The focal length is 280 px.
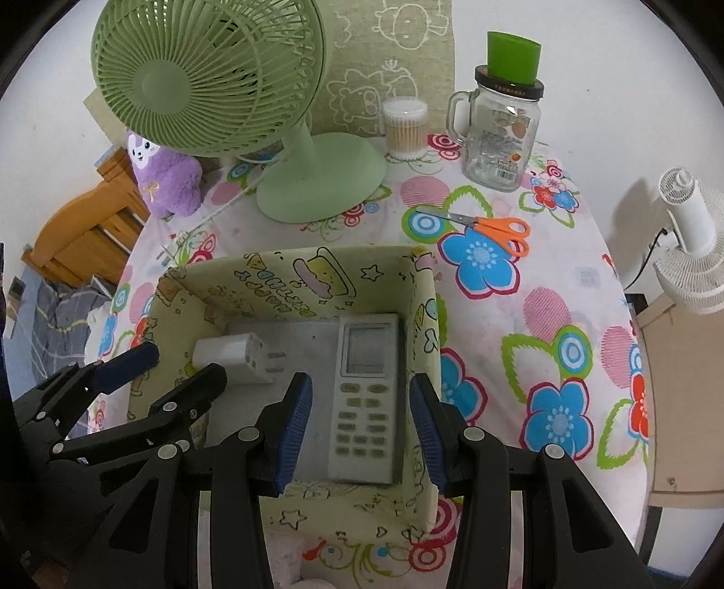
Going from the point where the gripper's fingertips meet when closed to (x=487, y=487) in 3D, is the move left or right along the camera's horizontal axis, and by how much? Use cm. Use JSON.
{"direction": "right", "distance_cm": 2.9}

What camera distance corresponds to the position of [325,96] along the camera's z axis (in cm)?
30.9

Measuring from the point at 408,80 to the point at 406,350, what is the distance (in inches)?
13.98

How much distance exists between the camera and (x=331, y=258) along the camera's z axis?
16.1 cm

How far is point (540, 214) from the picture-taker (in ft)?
0.856

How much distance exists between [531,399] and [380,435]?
0.128 meters

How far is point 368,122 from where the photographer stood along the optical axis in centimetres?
34.9

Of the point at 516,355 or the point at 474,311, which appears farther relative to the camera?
the point at 474,311

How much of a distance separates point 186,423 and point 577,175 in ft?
1.660

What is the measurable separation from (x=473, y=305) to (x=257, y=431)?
0.209m

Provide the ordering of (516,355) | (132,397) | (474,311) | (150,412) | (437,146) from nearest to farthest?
(150,412), (132,397), (516,355), (474,311), (437,146)

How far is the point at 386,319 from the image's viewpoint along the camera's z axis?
21.1cm

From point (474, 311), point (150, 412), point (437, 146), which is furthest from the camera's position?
point (437, 146)

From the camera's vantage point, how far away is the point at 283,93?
142 mm

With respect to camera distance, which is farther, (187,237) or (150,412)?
(187,237)

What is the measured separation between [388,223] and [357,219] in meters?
0.034

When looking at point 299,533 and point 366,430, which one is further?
point 366,430

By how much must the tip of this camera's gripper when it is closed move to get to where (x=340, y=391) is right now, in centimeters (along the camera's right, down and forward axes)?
(-1.5, 2.1, 6.3)

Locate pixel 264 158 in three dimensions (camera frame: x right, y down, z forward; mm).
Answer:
(-150, -237, 373)

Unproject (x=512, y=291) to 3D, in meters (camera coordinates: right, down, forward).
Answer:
(0.141, -0.018, 0.230)

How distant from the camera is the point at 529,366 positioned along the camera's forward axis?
7.90 inches

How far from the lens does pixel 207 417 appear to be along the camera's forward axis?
0.216 m

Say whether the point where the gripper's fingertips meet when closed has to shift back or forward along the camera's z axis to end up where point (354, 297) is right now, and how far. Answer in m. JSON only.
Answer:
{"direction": "forward", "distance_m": 0.062}

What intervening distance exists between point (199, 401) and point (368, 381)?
0.115 metres

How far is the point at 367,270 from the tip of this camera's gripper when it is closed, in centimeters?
7.0

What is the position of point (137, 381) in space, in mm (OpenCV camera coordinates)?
(-156, 50, 144)

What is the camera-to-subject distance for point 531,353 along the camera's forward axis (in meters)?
0.205
